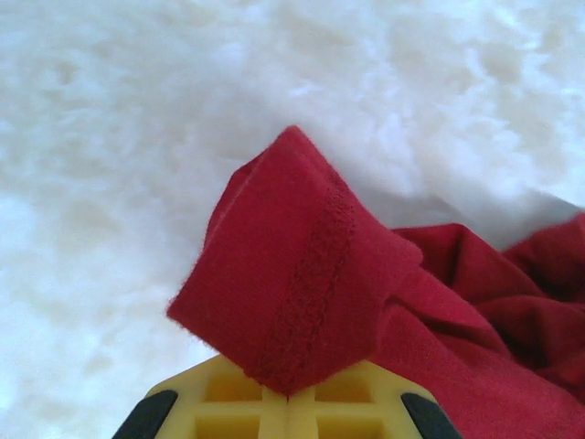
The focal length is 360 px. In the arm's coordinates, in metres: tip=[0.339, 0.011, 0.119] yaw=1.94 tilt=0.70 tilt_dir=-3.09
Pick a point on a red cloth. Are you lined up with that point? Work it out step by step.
Red cloth: pixel (302, 288)
Spot straight below the gripper: (238, 322)
Gap right in the picture ≈ -0.006 m (measured in the arm's xy plane; from this camera angle, the point appears right of the landing spot)
Gap up in the picture ≈ 0.016 m
Picture right, in the arm's axes = (cos(yaw), sin(yaw)) = (cos(1.94), sin(1.94)) = (-0.361, 0.933)
Picture up, in the arm's axes = (-sin(yaw), cos(yaw)) = (-0.933, -0.361)
Move = gap right · picture right + gap up · picture up = -0.006 · (-0.361, 0.933) + 0.016 · (-0.933, -0.361) = (-0.013, -0.011) m
Goal = tip + move = (0.339, 0.011) + (-0.013, -0.011) = (0.326, 0.000) m
Length of the move = √((-0.013)² + (-0.011)²) = 0.017 m
Lined up (within 0.02 m)? 0.017 < 0.02, so yes
